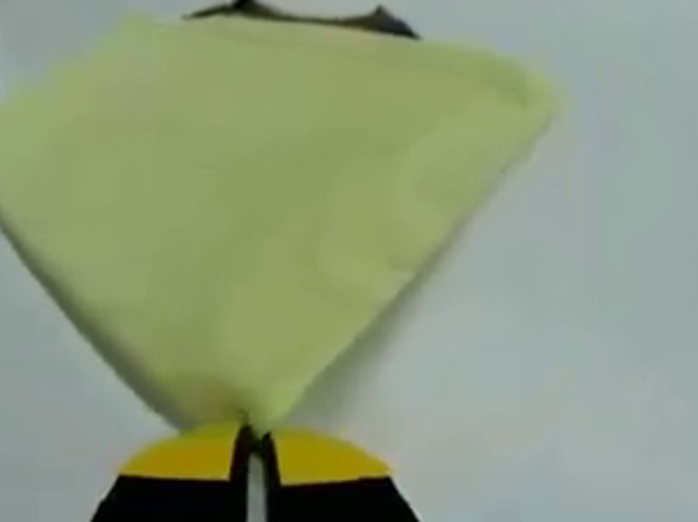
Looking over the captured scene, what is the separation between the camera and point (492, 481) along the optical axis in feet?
0.37

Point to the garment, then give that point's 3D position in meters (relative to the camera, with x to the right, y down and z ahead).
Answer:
(240, 177), at (-0.043, -0.033, 0.189)

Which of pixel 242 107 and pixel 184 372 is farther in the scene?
pixel 242 107

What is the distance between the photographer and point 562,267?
5.85 inches

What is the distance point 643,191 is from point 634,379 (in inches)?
2.94

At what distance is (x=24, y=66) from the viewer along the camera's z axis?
39.6 centimetres

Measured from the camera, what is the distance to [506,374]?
0.13 m

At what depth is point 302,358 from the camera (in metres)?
0.13

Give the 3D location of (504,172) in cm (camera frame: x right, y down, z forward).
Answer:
(6.0, -3.2, 17.9)

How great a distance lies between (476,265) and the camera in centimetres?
15.5

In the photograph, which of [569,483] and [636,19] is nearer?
[569,483]

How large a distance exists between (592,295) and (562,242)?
0.02 meters

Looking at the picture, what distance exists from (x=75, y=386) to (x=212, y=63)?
0.20 meters

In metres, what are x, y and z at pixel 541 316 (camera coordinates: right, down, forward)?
(0.058, 0.017, 0.140)

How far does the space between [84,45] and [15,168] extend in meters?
0.22

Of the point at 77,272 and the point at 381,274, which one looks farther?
the point at 77,272

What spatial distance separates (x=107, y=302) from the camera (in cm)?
16.1

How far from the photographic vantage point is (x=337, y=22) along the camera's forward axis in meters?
0.28
